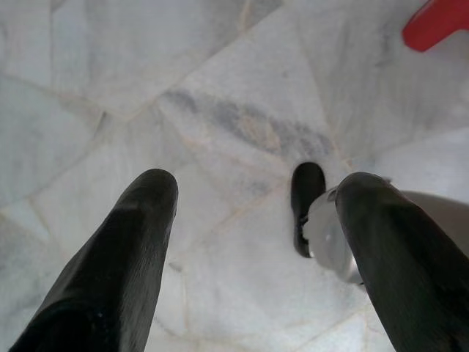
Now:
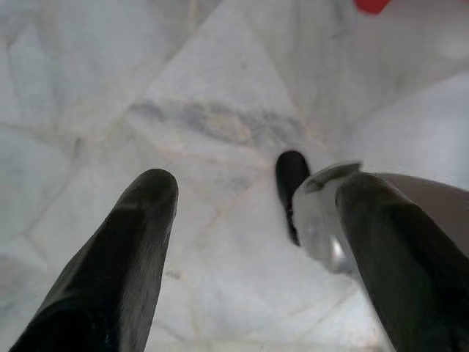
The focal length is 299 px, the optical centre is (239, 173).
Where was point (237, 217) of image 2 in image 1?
[251, 221]
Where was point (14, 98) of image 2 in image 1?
[47, 61]
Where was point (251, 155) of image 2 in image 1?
[276, 163]
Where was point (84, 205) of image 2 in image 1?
[98, 181]
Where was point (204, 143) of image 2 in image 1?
[232, 142]
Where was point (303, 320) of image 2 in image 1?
[297, 334]
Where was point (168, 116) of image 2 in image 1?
[200, 109]
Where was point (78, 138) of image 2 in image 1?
[105, 113]
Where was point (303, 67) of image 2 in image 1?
[342, 88]
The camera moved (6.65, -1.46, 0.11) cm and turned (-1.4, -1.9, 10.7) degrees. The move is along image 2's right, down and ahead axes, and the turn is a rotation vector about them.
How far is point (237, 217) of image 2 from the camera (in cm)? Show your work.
Match in image 1: (251, 221)
Lens distortion: small
Without the rotation = (251, 221) rotated by (1.4, 1.9, -10.7) degrees = (269, 210)
Disparity in x = 269 - 237 = 32 px
Pixels from centre = 269 - 239 = 30 px
Depth = (focal length * move right - pixels from centre * move ahead) / disparity = (299 * 6.65 - 30 * 0.11) / 32 = (1988.35 - 3.3) / 32 = 1985.05 / 32 = 62.0 cm
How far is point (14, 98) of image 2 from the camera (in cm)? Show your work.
Match in image 1: (47, 61)
Lens distortion: small
Without the rotation = (47, 61) rotated by (1.4, 1.9, -10.7) degrees = (42, 91)
Disparity in x = 42 - 14 = 28 px
Pixels from centre = 42 - 239 = -197 px
Depth = (focal length * move right - pixels from centre * move ahead) / disparity = (299 * 6.65 - (-197) * 0.11) / 28 = (1988.35 - (-21.67)) / 28 = 2010.02 / 28 = 71.8 cm
